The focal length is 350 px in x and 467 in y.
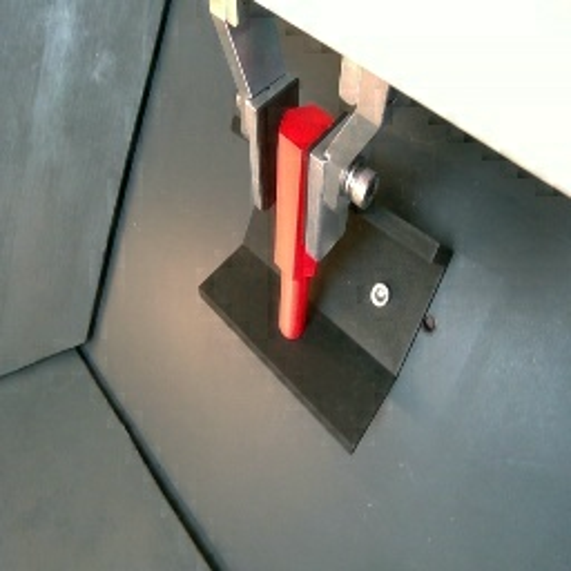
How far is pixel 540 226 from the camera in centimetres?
15.8

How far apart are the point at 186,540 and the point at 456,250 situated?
25.2 centimetres

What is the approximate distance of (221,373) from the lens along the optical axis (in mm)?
264

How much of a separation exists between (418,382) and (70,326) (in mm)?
327

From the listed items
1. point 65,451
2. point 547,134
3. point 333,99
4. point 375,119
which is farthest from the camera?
point 65,451

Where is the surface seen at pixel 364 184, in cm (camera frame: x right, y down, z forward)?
(2.7, -2.4, 10.8)

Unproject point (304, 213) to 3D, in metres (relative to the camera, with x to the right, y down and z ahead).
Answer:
(0.010, -0.022, 0.142)

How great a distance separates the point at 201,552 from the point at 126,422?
0.118 metres

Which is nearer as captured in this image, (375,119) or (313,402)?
(375,119)

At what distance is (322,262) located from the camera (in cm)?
21.0

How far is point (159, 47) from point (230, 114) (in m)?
0.100

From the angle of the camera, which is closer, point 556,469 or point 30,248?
point 556,469

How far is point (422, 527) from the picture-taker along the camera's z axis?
18.7 centimetres

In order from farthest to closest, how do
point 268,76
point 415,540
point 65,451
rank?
point 65,451, point 415,540, point 268,76

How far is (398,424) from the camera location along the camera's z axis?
0.636 ft

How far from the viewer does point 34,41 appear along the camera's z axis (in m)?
0.280

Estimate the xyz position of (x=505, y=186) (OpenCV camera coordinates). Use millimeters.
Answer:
(108, -36, 165)

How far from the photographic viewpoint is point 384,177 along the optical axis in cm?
19.6

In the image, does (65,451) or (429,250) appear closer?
(429,250)

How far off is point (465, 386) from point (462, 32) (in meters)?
0.151

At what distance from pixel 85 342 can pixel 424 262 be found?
34.3cm

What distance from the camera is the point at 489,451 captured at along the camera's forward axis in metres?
0.170

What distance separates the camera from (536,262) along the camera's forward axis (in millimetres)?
159
